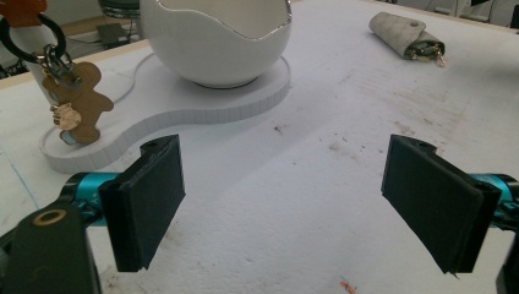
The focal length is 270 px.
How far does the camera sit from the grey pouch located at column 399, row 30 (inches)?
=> 14.3
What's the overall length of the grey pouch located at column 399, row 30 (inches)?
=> 4.1
